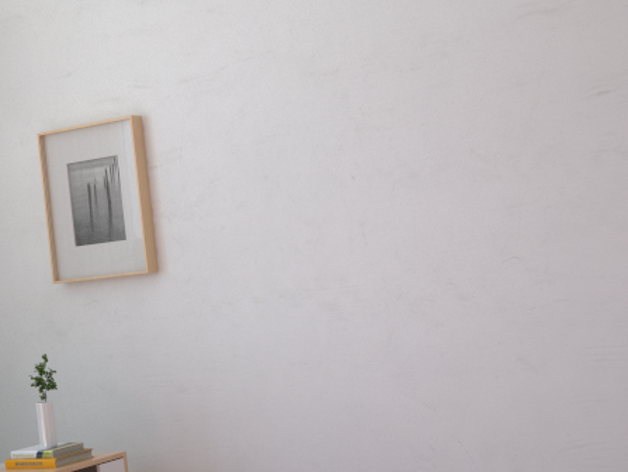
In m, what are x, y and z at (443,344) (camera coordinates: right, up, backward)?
(0.38, -0.32, -3.64)

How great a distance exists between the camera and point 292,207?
3916 millimetres

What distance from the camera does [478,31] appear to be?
11.6ft

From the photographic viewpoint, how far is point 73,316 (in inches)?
175

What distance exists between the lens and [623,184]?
331cm

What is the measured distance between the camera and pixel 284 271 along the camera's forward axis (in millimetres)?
3944

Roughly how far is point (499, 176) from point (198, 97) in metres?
1.11

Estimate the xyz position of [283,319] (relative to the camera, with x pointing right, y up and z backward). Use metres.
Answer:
(-0.09, -0.26, -3.96)

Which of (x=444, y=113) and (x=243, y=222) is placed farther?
(x=243, y=222)

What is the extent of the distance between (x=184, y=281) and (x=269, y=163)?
515 millimetres

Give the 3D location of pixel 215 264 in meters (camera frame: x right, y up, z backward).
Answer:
(-0.31, -0.09, -4.10)

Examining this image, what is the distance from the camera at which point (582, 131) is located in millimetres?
3369

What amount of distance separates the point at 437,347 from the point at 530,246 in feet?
1.40

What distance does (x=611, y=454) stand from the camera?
336 centimetres

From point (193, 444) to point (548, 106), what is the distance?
1665 millimetres

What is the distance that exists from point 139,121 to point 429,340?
50.3 inches

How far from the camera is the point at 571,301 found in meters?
3.41

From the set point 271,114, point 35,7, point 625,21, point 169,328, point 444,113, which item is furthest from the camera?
point 35,7

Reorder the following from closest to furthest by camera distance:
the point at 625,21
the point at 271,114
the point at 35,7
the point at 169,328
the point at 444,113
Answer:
the point at 625,21
the point at 444,113
the point at 271,114
the point at 169,328
the point at 35,7

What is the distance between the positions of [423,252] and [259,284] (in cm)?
61

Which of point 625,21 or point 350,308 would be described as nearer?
point 625,21

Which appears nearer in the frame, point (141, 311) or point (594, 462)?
point (594, 462)

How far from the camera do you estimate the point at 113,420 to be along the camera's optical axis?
4371mm
